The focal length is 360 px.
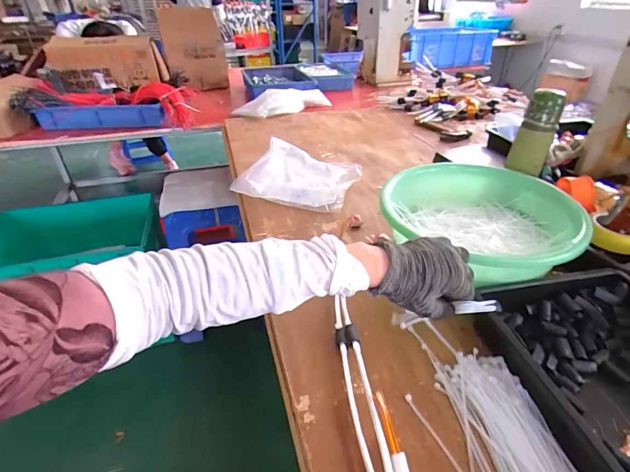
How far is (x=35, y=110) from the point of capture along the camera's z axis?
120.7 cm

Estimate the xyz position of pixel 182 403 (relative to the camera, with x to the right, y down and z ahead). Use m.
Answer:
(-0.442, 0.559, 1.220)

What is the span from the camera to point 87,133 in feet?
4.11

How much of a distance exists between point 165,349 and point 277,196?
0.87 m

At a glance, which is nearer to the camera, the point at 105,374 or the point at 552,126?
the point at 552,126

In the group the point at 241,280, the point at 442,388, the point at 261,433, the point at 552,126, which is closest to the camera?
the point at 241,280

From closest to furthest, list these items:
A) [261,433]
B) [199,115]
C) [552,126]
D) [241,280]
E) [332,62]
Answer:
[241,280]
[552,126]
[261,433]
[199,115]
[332,62]

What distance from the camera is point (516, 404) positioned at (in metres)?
0.40

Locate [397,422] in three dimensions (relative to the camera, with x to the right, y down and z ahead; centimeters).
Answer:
(9.4, 21.3, 41.1)

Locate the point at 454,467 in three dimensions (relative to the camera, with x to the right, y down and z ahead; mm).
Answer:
(144, 238, 366)

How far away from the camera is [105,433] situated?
3.595 feet

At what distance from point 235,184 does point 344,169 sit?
276 mm

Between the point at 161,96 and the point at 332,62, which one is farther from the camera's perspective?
the point at 332,62

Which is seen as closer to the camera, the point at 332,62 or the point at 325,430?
the point at 325,430

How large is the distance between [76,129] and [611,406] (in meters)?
1.54

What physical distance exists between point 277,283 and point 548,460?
324 millimetres

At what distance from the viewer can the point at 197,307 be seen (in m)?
0.33

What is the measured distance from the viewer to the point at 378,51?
1781mm

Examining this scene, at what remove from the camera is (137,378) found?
1.25 metres

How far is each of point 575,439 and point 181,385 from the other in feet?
3.96

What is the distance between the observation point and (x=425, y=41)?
213.6 centimetres

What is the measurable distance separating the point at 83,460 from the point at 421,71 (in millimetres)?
1814

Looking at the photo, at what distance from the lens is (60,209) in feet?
4.58
